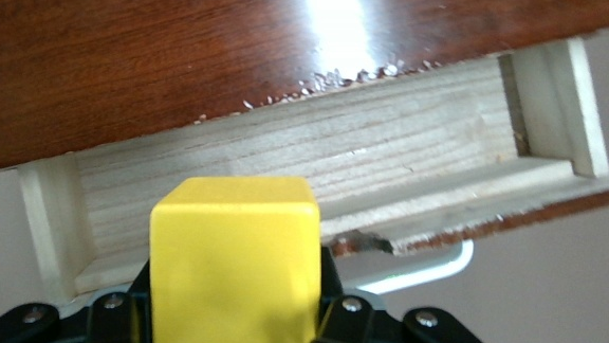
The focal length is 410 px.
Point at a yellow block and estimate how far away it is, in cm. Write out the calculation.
Position in the image: (236, 239)
Edge pixels: (150, 274), (319, 272)
Size in pixels = sqrt((319 - 150)^2 + (274 - 272)^2) = 169 px
True size: about 5.1 cm
Depth = focal length * true size / size in pixels = 410 * 5.1 / 169 = 12.4 cm
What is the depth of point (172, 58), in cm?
18.4
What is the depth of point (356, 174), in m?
0.275
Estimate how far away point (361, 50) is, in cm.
18.9
